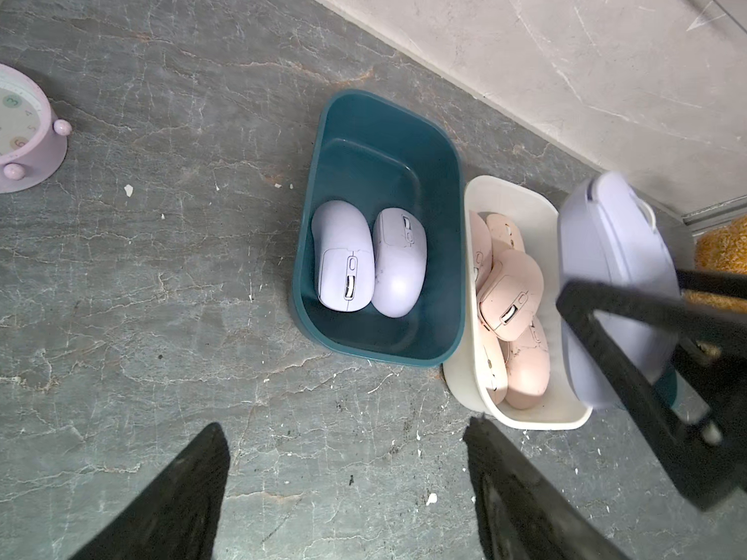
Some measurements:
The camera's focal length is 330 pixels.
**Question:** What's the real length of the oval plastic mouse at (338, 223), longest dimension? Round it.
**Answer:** approx. 11 cm

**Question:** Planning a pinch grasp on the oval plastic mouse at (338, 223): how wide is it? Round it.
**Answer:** approx. 6 cm

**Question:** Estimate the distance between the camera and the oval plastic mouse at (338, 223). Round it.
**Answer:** approx. 32 cm

